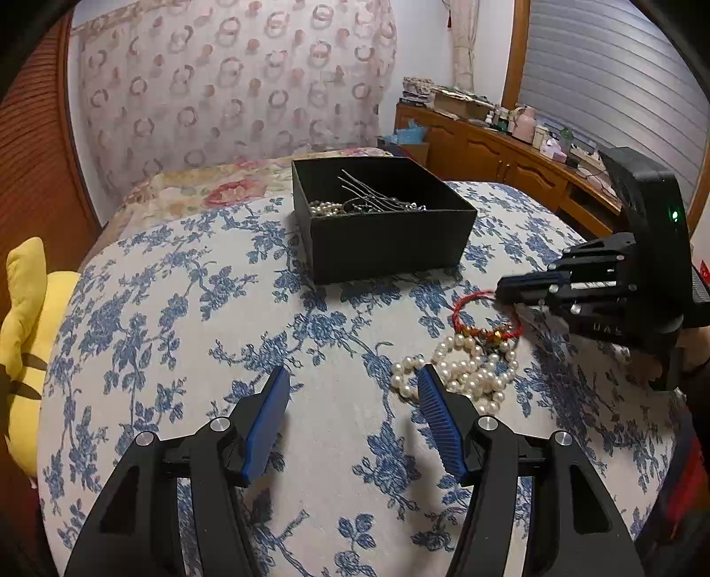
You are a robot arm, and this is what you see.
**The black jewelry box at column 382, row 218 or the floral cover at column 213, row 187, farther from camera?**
The floral cover is the more distant one.

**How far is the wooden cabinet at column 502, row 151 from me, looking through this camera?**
That's 46.9 inches.

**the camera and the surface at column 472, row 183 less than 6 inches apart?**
no

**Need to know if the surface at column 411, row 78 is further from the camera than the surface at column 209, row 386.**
yes

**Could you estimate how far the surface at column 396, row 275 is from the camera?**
Approximately 8.4 inches.

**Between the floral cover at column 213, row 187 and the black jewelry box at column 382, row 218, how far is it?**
About 43.3 inches.

